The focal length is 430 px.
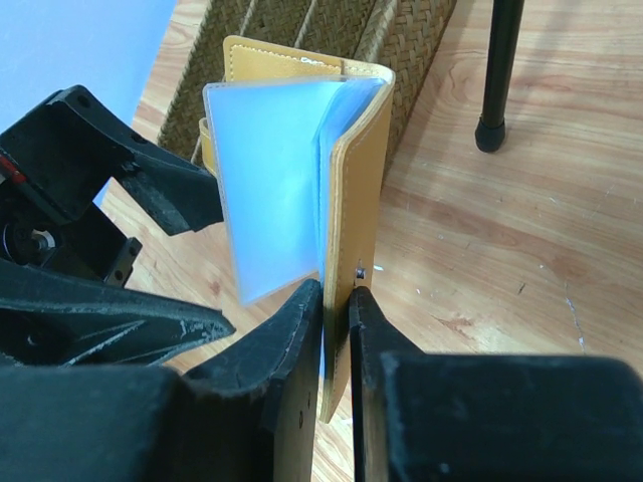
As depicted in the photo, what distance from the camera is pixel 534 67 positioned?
268mm

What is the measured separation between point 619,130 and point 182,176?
0.249m

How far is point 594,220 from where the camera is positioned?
0.230 meters

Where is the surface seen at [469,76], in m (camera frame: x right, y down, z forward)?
(0.106, -0.117, 0.299)

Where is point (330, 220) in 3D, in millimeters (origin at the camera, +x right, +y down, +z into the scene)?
(2, -5, 111)

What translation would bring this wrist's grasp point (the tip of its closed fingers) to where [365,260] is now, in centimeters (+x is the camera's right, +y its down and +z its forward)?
(0.9, -1.1, -1.1)

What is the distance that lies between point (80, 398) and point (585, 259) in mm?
256

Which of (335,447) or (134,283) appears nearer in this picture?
(335,447)

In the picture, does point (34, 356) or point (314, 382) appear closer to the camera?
point (314, 382)

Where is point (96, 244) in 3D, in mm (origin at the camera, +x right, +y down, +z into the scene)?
(-129, 2, 258)

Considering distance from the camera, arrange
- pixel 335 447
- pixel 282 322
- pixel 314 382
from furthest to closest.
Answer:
pixel 335 447, pixel 314 382, pixel 282 322

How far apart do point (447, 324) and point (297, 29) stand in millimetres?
324

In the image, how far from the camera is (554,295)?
236mm

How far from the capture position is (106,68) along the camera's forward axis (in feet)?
2.198

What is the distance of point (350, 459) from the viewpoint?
30.4 centimetres

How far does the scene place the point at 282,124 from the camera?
14.2cm

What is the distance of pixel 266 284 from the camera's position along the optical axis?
176mm

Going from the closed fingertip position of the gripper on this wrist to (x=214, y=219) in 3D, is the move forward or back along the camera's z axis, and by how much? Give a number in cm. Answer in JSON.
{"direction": "forward", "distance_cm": 12.3}

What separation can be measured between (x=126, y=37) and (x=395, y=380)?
2.535ft

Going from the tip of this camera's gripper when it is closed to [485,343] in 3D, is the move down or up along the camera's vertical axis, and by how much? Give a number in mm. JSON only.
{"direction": "down", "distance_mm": 46}

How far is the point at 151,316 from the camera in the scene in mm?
186

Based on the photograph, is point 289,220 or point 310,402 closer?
point 310,402

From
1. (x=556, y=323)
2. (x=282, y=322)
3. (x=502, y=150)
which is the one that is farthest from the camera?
(x=502, y=150)

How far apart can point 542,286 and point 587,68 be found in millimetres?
135

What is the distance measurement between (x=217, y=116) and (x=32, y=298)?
0.102 metres

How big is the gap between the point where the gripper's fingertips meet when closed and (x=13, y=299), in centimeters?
12.1

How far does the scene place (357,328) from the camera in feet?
0.330
